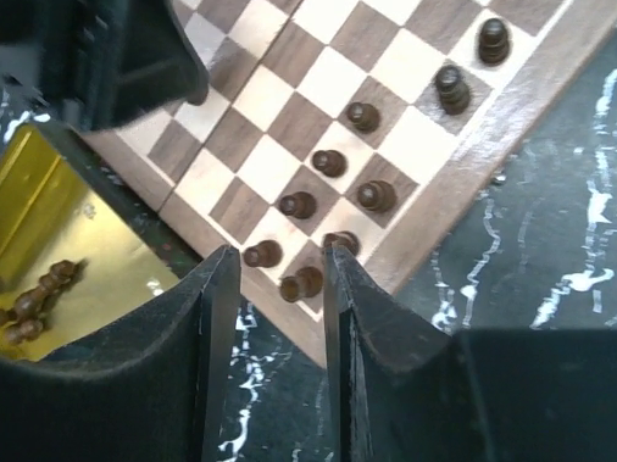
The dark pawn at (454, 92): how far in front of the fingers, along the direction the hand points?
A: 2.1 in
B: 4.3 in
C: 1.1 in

B

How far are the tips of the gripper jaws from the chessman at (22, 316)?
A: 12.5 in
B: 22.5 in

A

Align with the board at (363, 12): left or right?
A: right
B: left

A

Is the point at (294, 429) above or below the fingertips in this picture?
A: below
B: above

A

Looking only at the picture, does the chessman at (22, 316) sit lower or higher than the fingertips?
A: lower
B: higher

A

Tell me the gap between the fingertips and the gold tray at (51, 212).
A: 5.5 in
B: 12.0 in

B

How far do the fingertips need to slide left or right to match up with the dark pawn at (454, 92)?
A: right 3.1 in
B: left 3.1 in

A

